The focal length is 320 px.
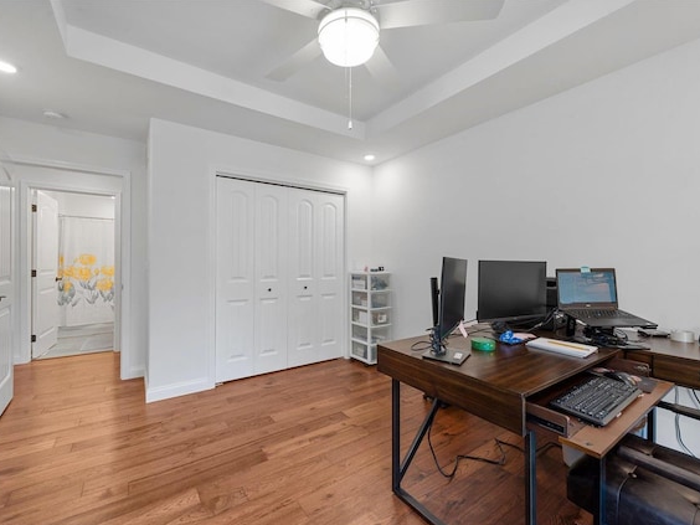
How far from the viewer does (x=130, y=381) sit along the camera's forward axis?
3.21 metres

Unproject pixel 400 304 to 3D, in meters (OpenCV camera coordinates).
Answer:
(0.59, 0.51, 3.85)

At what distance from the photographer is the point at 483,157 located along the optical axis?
3.02 meters

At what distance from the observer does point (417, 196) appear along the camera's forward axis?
365cm

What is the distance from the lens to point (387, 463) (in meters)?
1.97

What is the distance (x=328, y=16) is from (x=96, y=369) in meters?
4.18

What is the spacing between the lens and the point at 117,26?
1987mm

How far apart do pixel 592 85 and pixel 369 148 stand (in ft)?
6.51

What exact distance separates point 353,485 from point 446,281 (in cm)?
125

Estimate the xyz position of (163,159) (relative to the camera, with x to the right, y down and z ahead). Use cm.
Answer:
(-169, -93, 284)

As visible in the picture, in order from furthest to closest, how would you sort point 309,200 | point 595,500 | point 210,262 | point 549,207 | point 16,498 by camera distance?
point 309,200 > point 210,262 > point 549,207 > point 16,498 > point 595,500

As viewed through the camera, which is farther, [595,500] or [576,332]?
[576,332]

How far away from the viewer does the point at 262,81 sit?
2629 mm

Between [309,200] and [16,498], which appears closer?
[16,498]

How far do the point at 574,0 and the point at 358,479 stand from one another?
9.73 feet

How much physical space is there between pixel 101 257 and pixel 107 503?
18.6 feet

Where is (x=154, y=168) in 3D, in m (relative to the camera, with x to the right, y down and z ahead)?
(-1.74, -0.84, 2.80)

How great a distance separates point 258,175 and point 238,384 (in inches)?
85.1

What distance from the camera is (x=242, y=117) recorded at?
2826 millimetres

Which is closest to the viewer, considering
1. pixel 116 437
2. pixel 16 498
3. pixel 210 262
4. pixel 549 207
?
pixel 16 498

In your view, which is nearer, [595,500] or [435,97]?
[595,500]

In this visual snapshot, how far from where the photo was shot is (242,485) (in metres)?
1.75

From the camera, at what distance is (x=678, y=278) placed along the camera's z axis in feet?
6.58
